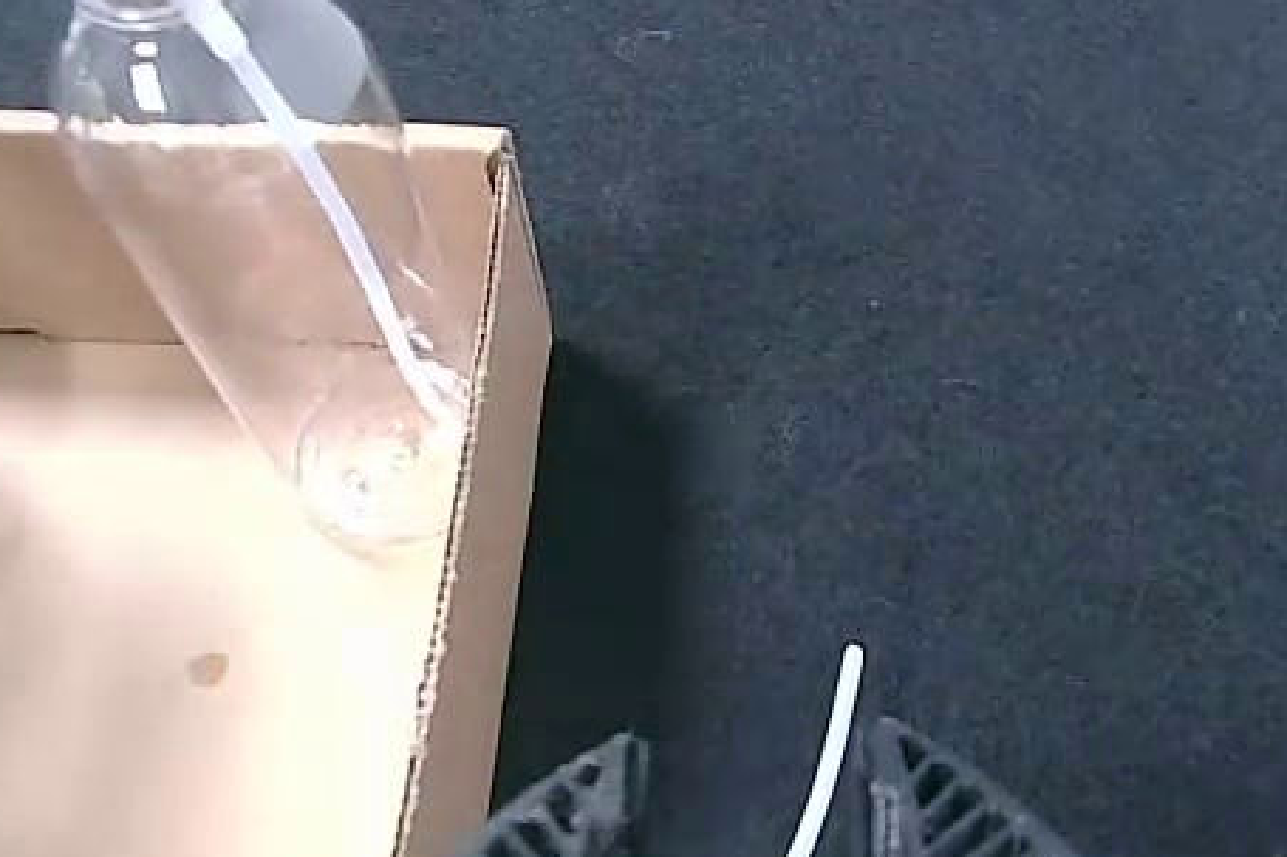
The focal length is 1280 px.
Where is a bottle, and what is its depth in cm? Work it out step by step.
Pixel: (224, 111)
Opposite edges: (142, 273), (410, 174)
Size in pixels = √((410 − 142)² + (273 − 174)²) = 286 px
True size ≈ 3.7 cm
Distance = focal length × true size ÷ size in pixels = 1280 × 3.7 ÷ 286 = 16.6 cm
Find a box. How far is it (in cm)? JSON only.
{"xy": [188, 728], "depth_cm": 21.7}
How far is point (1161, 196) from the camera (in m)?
0.262
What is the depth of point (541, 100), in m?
0.282
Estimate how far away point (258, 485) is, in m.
0.239
